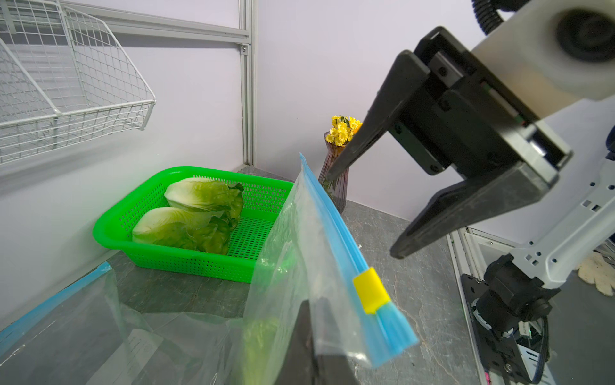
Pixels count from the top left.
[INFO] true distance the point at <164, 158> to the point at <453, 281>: 76.0 centimeters
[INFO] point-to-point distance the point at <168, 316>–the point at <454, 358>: 49.8 centimeters
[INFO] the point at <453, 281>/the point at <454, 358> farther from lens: the point at <453, 281>
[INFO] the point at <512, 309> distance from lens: 36.4 centimeters
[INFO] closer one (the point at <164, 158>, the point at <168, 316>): the point at <168, 316>
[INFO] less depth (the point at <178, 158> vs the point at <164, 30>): the point at <164, 30>
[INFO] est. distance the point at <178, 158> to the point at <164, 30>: 27.6 centimeters
